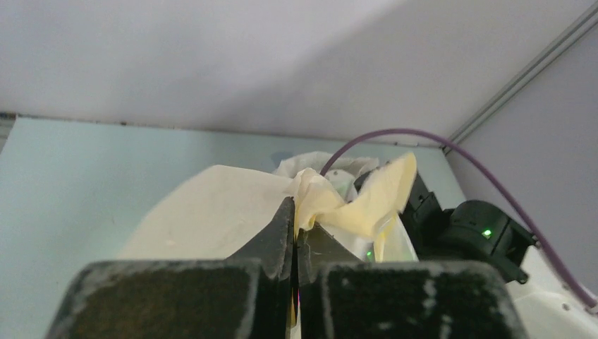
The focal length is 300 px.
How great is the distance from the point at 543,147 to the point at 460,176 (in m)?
0.24

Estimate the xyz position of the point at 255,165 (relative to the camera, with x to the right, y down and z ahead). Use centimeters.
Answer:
(-10.8, -1.2, 72.9)

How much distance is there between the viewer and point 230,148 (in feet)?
2.41

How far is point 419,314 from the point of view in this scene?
0.03 meters

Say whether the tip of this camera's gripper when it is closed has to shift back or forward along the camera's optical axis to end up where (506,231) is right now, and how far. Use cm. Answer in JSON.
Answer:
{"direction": "forward", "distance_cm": 13.4}

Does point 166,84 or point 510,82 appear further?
point 510,82

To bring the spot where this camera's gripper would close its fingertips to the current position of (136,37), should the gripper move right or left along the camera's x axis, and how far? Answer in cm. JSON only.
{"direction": "left", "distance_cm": 28.5}

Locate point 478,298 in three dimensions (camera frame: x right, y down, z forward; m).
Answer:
(0.018, 0.013, 0.031)

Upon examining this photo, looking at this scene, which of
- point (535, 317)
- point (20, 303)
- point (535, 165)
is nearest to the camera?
point (535, 317)

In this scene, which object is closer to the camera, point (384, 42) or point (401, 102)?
point (384, 42)

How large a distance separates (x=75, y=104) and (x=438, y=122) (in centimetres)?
91.1

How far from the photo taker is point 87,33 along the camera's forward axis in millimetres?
504

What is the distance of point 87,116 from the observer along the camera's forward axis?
0.65 meters

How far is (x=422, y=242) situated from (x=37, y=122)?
758 millimetres

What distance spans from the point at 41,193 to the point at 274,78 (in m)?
0.49

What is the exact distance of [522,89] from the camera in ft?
2.54

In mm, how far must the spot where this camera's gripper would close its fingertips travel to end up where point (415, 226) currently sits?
202

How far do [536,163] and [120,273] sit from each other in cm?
91.8

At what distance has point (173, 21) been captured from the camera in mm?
511

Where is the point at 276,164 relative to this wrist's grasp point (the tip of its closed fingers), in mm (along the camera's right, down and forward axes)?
(-59, -31, 601)

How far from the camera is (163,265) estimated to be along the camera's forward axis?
3.4 cm

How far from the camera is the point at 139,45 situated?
53.6 centimetres

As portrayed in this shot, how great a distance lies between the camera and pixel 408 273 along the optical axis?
0.03 meters

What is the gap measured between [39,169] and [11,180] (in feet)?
0.14

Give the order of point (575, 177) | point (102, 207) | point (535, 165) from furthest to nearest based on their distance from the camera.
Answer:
1. point (535, 165)
2. point (575, 177)
3. point (102, 207)

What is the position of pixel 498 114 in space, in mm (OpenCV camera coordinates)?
(548, -154, 833)

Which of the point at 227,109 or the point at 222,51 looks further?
the point at 227,109
